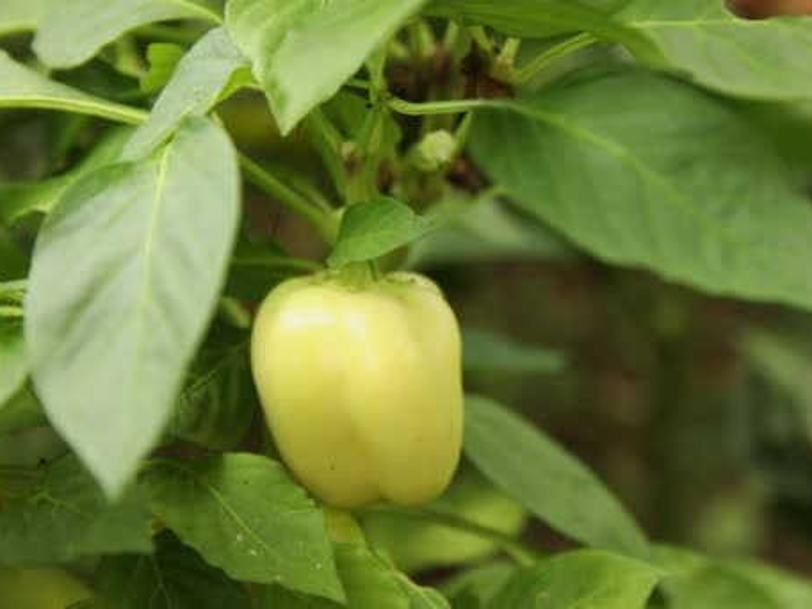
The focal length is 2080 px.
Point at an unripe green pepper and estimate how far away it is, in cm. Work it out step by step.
Position in the image: (362, 385)
Edge pixels: (317, 275), (408, 504)
Size in the image = √((408 - 317)² + (504 - 275)²) = 246 px
Real size ≈ 8.3 cm
Depth = focal length × real size / size in the image = 2080 × 8.3 / 246 = 70.2 cm
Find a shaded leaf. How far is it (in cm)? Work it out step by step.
Position in the image: (129, 294)
Edge pixels: (79, 454), (186, 123)
Size in the image = √((186 - 79)² + (454 - 123)²) = 348 px
Real size ≈ 10.0 cm
Depth = focal length × real size / size in the image = 2080 × 10.0 / 348 = 59.8 cm
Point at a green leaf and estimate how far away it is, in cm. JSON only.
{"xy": [663, 187], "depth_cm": 77.6}
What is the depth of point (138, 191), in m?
0.630
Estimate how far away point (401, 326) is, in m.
0.693
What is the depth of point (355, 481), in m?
0.721
